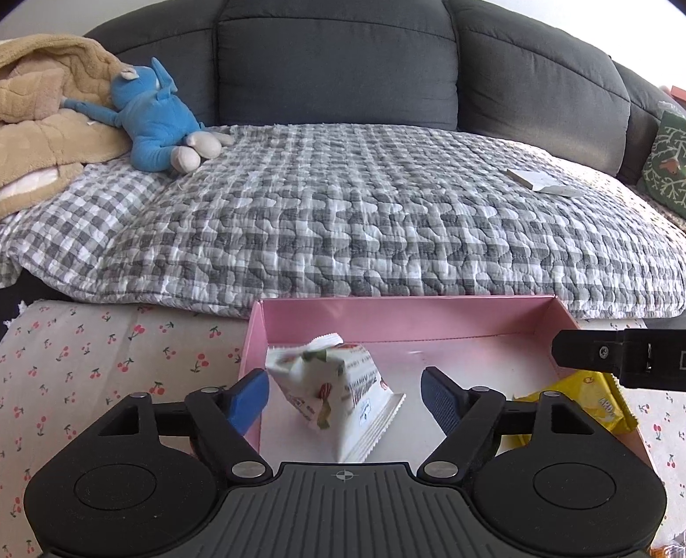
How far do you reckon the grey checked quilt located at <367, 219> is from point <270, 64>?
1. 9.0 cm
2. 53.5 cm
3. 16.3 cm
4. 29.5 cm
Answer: 2. 53.5 cm
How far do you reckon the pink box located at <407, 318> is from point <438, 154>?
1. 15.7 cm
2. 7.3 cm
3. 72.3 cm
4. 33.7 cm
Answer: 4. 33.7 cm
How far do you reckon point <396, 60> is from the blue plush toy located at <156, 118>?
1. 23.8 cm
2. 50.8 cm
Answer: 2. 50.8 cm
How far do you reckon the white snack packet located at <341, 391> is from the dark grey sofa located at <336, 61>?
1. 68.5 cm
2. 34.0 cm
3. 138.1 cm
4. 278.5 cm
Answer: 1. 68.5 cm
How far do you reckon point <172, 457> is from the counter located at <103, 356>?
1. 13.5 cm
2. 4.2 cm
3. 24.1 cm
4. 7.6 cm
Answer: 3. 24.1 cm
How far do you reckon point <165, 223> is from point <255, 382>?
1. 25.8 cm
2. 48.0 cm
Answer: 1. 25.8 cm
